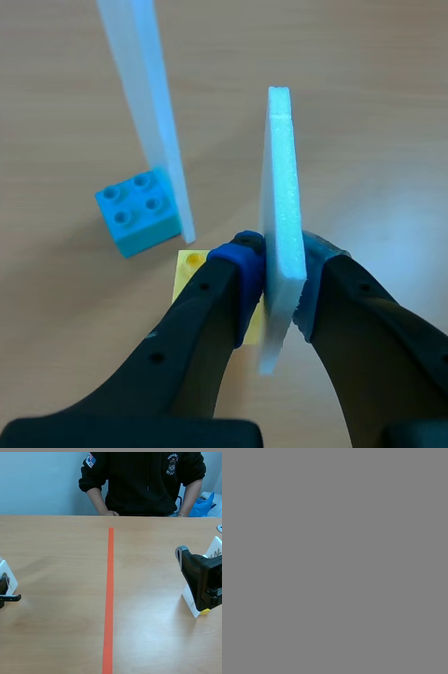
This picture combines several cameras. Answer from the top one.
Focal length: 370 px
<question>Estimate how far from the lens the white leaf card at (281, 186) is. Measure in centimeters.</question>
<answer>10.6</answer>
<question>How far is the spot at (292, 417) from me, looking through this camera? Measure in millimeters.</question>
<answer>149</answer>
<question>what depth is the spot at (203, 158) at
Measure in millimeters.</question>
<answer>223</answer>
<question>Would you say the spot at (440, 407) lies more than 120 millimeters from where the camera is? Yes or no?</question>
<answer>no</answer>
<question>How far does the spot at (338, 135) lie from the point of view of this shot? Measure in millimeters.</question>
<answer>233</answer>
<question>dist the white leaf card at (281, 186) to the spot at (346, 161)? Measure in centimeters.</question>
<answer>13.1</answer>
